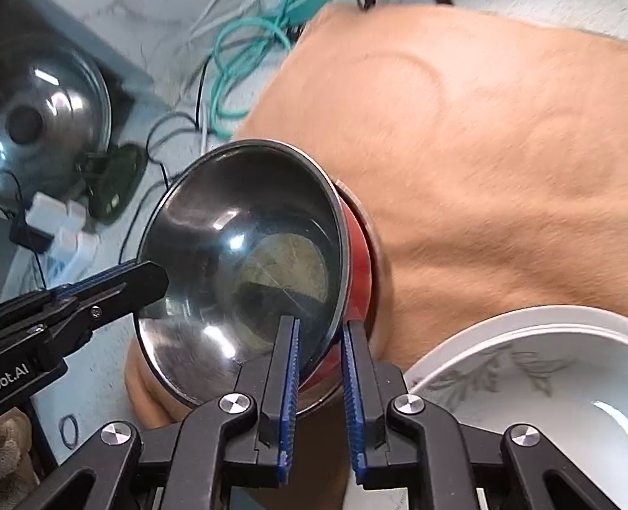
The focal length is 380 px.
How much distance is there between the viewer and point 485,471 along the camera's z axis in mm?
64

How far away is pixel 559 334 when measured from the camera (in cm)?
14.2

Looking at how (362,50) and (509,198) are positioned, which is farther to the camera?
(362,50)

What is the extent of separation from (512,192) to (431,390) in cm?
12.1

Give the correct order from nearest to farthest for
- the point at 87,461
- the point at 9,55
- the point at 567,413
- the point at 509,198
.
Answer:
the point at 87,461, the point at 567,413, the point at 509,198, the point at 9,55

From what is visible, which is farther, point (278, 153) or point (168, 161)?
point (168, 161)

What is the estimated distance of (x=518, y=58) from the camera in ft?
0.746

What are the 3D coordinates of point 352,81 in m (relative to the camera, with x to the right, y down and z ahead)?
(0.032, -0.144, 0.295)

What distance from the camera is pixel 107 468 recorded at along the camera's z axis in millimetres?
55

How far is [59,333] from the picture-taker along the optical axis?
4.56 inches

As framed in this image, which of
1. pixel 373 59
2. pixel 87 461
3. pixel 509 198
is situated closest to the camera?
pixel 87 461

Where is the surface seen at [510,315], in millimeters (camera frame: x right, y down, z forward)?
(90, 29, 159)

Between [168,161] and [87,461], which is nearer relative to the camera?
[87,461]

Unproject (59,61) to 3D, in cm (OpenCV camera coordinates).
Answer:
(-42.2, -31.2, 46.8)

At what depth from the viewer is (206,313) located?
0.170m

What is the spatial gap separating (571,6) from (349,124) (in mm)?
274

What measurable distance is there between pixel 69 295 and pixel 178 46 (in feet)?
1.570

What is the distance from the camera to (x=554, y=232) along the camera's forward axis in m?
0.183

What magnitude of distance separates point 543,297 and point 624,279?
5.1 cm

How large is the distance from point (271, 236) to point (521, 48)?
23.9 cm

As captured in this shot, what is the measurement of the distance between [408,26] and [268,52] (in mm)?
213

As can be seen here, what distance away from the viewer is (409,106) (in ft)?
0.843

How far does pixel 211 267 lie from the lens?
17.5 centimetres
